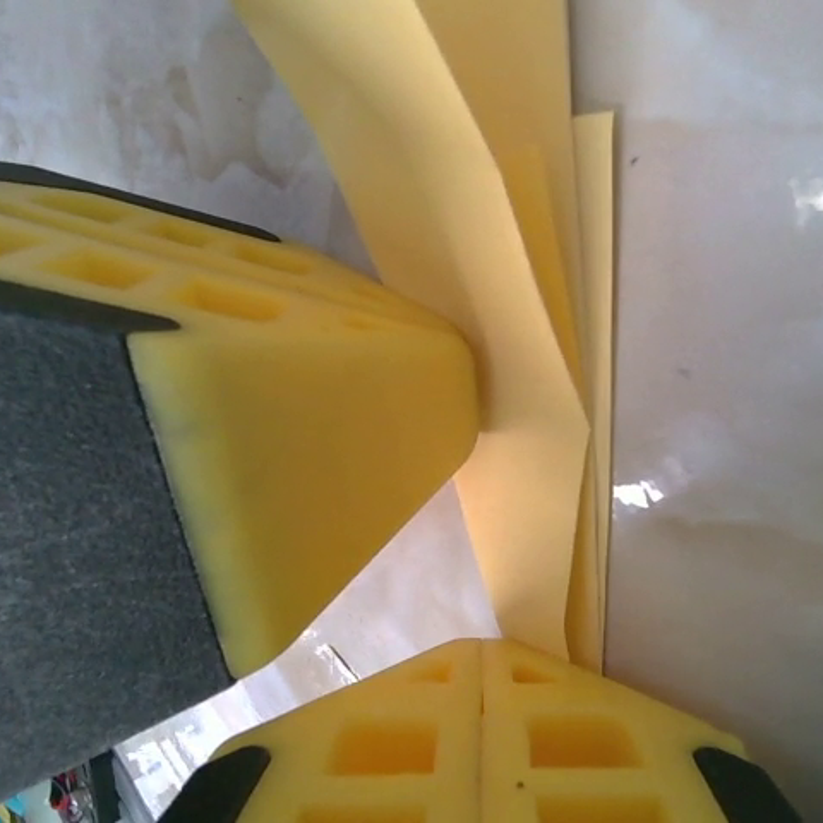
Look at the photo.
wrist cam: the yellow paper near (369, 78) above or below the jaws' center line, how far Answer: 0.074 meters up
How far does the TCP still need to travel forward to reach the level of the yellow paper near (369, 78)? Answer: 0.014 meters
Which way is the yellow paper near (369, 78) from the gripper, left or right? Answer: left
